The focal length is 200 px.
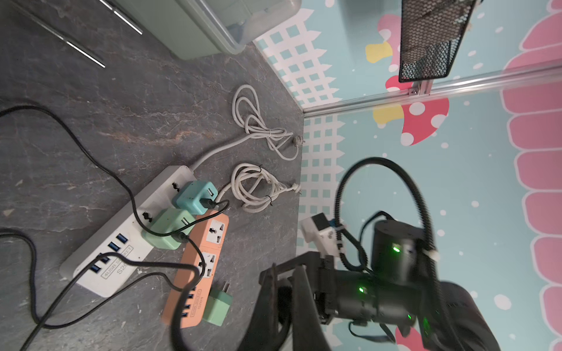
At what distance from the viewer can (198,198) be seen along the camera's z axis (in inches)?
10.00

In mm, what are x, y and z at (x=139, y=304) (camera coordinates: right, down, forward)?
(-188, 164, 255)

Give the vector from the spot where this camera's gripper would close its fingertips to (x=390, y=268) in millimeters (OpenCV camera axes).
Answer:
(125, 57, 135)

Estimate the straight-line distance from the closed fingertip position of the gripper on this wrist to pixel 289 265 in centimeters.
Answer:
17.9

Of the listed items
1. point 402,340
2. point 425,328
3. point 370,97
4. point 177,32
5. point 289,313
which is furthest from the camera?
point 370,97

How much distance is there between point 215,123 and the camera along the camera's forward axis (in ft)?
1.264

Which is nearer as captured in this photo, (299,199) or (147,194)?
(147,194)

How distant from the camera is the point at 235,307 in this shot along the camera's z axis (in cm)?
41.5

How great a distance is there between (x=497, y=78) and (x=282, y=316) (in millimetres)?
888

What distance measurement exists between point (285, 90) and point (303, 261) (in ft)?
1.838

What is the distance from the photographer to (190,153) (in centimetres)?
33.1

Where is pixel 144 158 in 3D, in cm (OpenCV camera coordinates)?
(-19.0, -1.5, 26.8)

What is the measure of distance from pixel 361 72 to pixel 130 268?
2.405 ft

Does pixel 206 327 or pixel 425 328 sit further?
pixel 206 327

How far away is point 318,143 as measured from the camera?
84.2 centimetres

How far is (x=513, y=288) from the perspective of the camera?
49.2 cm

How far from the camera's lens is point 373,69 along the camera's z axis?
0.633 meters

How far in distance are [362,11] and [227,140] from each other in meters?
0.429

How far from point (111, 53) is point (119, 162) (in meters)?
0.124

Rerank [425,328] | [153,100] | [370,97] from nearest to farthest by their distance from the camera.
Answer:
[425,328] → [153,100] → [370,97]

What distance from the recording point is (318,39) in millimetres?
548

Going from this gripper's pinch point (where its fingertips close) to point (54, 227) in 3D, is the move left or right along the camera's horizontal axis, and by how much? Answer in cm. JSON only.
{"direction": "left", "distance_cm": 22.5}

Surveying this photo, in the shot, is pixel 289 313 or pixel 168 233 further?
pixel 168 233

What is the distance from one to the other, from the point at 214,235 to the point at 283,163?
0.351m

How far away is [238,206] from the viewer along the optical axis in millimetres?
435

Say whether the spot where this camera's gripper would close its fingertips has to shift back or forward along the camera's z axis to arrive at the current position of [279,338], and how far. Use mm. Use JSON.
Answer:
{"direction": "back", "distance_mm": 26}

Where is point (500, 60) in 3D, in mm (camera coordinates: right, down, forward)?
(622, -295, 560)
